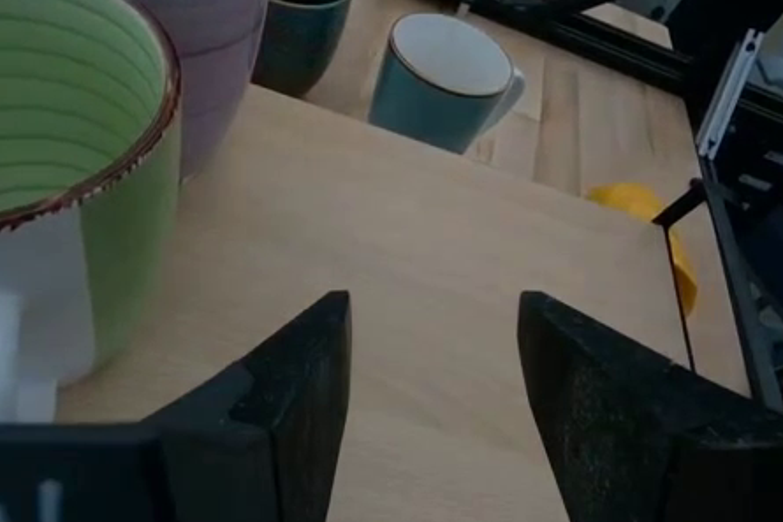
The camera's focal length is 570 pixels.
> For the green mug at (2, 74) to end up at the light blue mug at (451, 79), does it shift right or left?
Right.
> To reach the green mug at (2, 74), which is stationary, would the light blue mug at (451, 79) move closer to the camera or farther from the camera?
Closer.
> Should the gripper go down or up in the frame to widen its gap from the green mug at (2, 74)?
Down.
